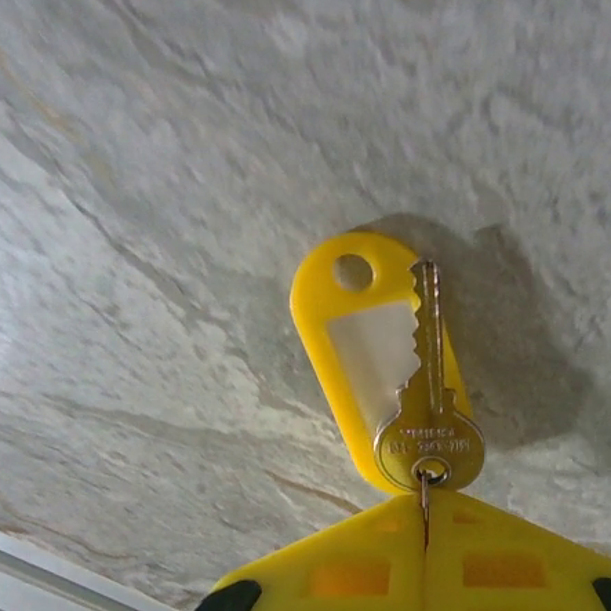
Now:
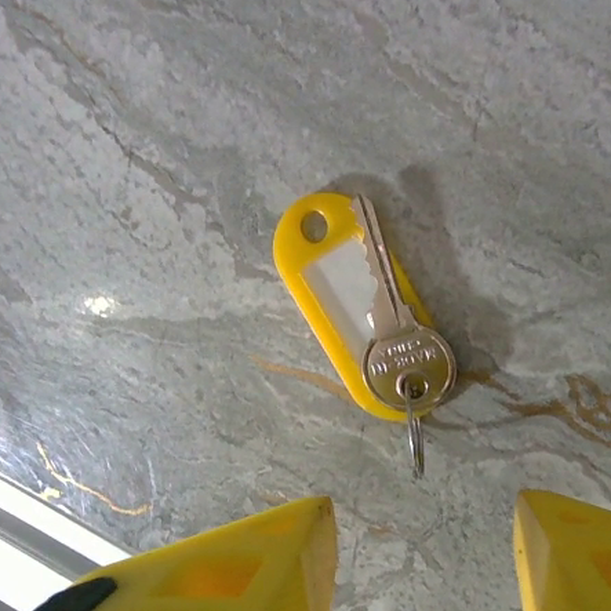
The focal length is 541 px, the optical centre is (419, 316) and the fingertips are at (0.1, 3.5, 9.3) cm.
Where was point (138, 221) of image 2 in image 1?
[130, 322]
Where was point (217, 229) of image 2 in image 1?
[239, 356]
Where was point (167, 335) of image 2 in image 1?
[165, 435]
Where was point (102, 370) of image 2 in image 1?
[77, 446]
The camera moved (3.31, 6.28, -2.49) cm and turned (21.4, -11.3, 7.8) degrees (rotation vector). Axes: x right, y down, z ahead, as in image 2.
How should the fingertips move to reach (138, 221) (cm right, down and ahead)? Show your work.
Same point in image 1: (130, 322)
Lens distortion: small
Corrected for the turn = (130, 322) rotated by (-21.4, 11.3, -7.8) degrees = (255, 559)
Disparity in y = 559 − 221 = 338 px
Pixels from centre = 559 − 316 = 243 px
Depth = (focal length × move down − pixels from centre × move ahead) ÷ disparity = (541 × 6.28 − 243 × (-2.49)) ÷ 338 = (3397.48 − (-605.07)) ÷ 338 = 4002.55 ÷ 338 = 11.8 cm
Right of the camera = (x − centre x) × depth ÷ focal length = (138 − 419) × 11.8 ÷ 541 = -6.1 cm
Down from the camera = (y − centre y) × depth ÷ focal length = (221 − 316) × 11.8 ÷ 541 = -2.1 cm
From the fingertips = (right, down, depth) − fingertips = (-6.1, -2.1, 11.8) − (0.1, 3.5, 9.3) = (-6.2, -5.6, 2.5) cm
Between the fingers? no
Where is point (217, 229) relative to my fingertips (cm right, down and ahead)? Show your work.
Same point in image 1: (239, 356)
Lens distortion: small
Corrected for the turn = (239, 356) rotated by (-21.4, 11.3, -7.8) degrees = (361, 588)
Disparity in y = 588 − 229 = 359 px
Pixels from centre = 588 − 316 = 272 px
Depth = (focal length × move down − pixels from centre × move ahead) ÷ disparity = (541 × 6.28 − 272 × (-2.49)) ÷ 359 = (3397.48 − (-677.28)) ÷ 359 = 4074.76 ÷ 359 = 11.4 cm
Right of the camera = (x − centre x) × depth ÷ focal length = (217 − 419) × 11.4 ÷ 541 = -4.3 cm
Down from the camera = (y − centre y) × depth ÷ focal length = (229 − 316) × 11.4 ÷ 541 = -1.8 cm
From the fingertips = (right, down, depth) − fingertips = (-4.3, -1.8, 11.4) − (0.1, 3.5, 9.3) = (-4.4, -5.3, 2.1) cm
Between the fingers? no
